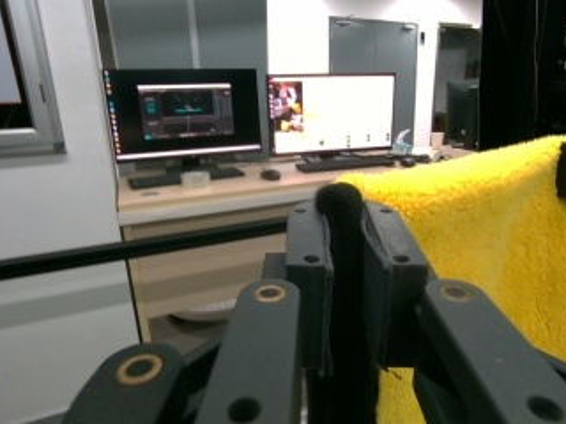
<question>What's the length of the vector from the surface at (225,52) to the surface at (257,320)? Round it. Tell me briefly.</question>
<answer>approx 1.9 metres</answer>
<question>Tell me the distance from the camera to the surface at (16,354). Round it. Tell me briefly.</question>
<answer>Close to 1.2 metres.</answer>
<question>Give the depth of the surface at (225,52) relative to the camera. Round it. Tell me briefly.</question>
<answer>I'd say 1.8 metres.</answer>
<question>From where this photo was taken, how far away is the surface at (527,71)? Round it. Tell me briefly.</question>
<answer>I'd estimate 1.2 metres.</answer>
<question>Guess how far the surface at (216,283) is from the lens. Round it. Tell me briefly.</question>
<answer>Roughly 1.4 metres from the viewpoint.</answer>
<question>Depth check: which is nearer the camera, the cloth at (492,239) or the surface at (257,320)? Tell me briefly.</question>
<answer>The nearer one is the surface at (257,320).</answer>
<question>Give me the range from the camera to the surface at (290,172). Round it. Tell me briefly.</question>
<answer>Its depth is about 1.6 metres.</answer>
